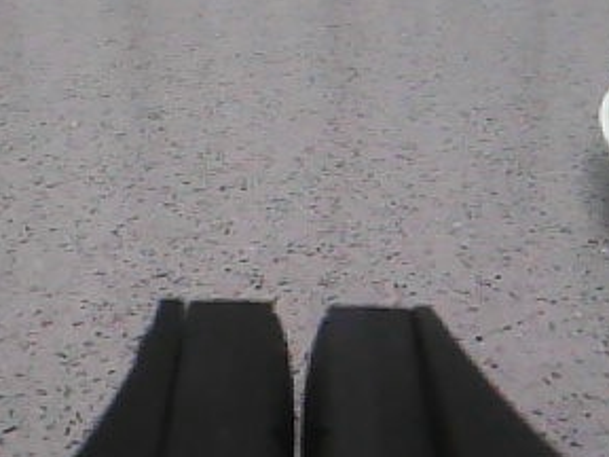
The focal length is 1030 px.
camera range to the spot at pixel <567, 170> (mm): 367
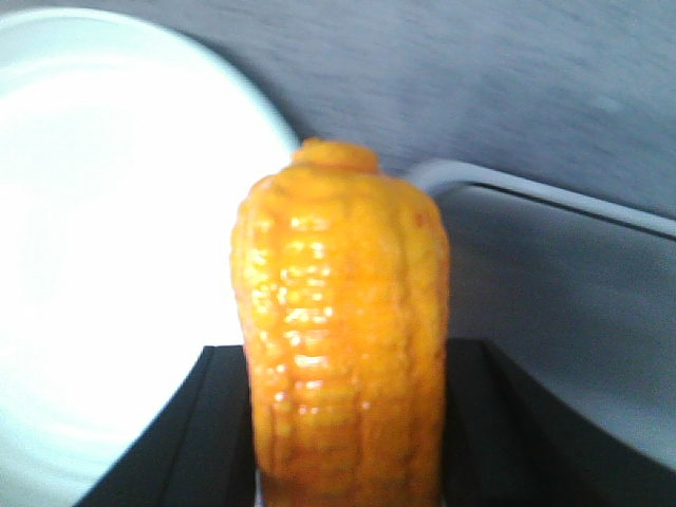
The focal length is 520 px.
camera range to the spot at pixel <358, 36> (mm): 218
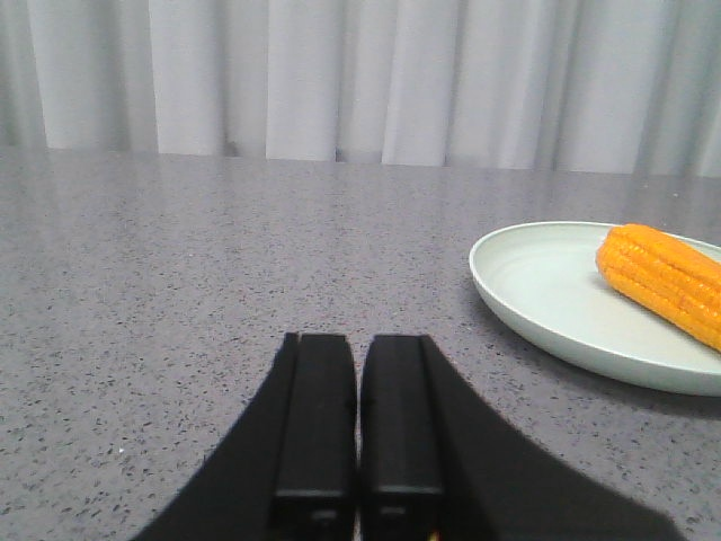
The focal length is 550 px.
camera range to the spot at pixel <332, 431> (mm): 83
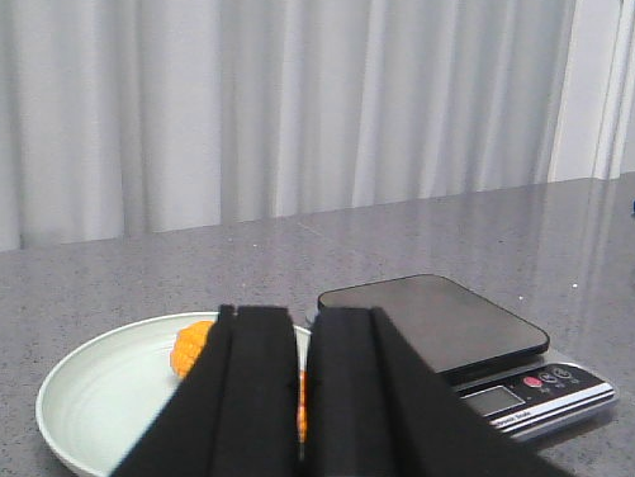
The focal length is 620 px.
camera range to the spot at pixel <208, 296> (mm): 598
